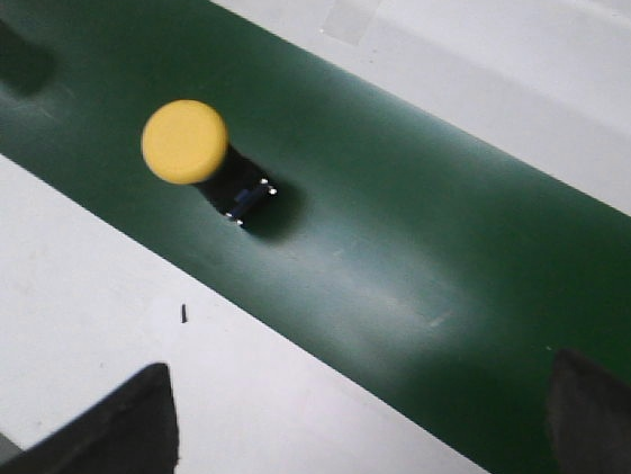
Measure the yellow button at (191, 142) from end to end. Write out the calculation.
Real size ~ 3.3 cm
Opposite edges: (142, 142), (227, 142)
Size in pixels = 227 - 142 = 85 px
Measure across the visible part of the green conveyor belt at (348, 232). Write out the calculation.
Real size ~ 14.4 cm
Opposite edges: (291, 338), (416, 109)
Size in pixels = sqrt((416 - 291)**2 + (338 - 109)**2) = 261 px
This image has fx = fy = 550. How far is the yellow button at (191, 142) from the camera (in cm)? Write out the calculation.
Depth = focal length * real size / size in pixels = 550 * 3.3 / 85 = 21.4 cm
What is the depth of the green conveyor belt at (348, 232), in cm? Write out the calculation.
Depth = focal length * real size / size in pixels = 550 * 14.4 / 261 = 30.3 cm
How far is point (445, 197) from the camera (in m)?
0.300
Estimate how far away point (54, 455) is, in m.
0.079
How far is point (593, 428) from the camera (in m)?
0.096
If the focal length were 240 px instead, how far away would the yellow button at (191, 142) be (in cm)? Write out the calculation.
Depth = focal length * real size / size in pixels = 240 * 3.3 / 85 = 9.3 cm
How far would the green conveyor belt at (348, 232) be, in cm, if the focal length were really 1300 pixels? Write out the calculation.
Depth = focal length * real size / size in pixels = 1300 * 14.4 / 261 = 71.7 cm
